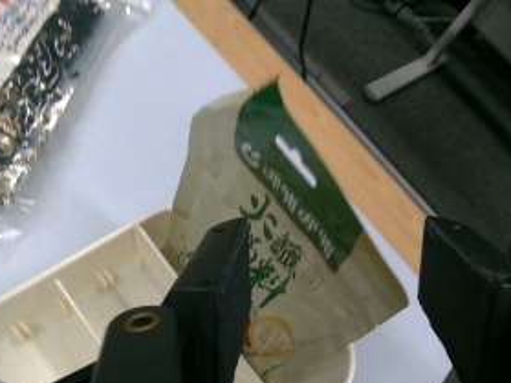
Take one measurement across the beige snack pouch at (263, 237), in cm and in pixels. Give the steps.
Actual size ≈ 13.2 cm
Edges: (193, 123), (334, 352)
Size in the image = √((334 - 193)² + (352 - 123)²) = 269 px
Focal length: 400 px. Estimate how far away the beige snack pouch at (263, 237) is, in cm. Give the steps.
Distance from the camera = focal length × actual size / size in the image = 400 × 13.2 / 269 = 19.6 cm
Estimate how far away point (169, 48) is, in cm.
35.5
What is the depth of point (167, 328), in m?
0.063
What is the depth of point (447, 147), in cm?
149.4
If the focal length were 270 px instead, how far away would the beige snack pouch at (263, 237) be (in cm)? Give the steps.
Distance from the camera = focal length × actual size / size in the image = 270 × 13.2 / 269 = 13.2 cm
